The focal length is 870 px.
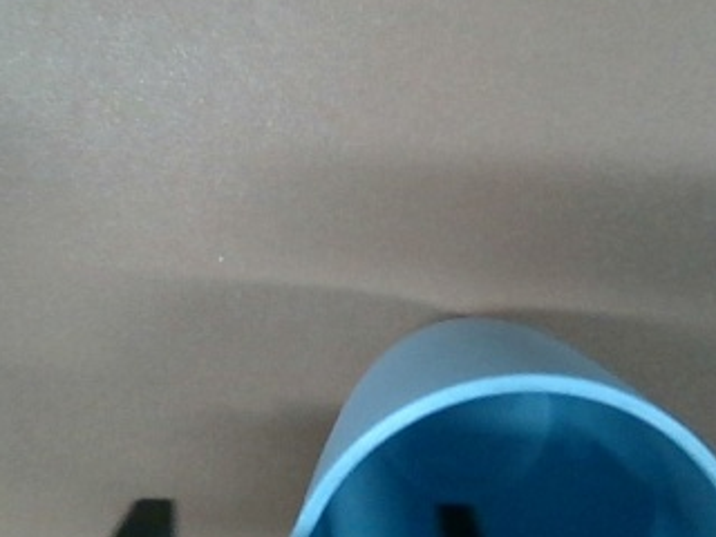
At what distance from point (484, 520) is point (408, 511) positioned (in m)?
0.024

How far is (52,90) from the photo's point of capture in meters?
0.235

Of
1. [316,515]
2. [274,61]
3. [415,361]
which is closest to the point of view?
[316,515]

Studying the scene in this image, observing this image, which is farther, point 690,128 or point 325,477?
point 690,128

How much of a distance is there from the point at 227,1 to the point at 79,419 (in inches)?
4.91

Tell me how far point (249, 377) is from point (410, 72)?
0.095m

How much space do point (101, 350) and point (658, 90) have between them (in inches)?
6.67

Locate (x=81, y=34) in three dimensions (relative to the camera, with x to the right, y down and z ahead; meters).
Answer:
(-0.075, -0.063, 0.232)

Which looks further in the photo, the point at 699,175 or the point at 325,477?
the point at 699,175

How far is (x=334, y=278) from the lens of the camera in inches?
9.49

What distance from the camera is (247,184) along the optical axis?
238 mm

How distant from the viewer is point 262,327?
244mm

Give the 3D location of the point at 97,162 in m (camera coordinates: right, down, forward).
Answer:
(-0.072, -0.029, 0.238)

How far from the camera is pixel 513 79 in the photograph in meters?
0.232

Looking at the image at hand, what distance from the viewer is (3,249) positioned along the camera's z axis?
0.794 feet

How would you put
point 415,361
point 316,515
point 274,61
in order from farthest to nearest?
point 274,61 → point 415,361 → point 316,515

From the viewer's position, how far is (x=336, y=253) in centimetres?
24.0

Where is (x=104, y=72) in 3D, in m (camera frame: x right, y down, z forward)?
(-0.069, -0.053, 0.234)

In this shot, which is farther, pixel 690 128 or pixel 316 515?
pixel 690 128

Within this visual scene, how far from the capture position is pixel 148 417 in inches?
9.79

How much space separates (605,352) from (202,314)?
113mm

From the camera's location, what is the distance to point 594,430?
0.228m

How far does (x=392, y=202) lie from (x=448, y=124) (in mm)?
26
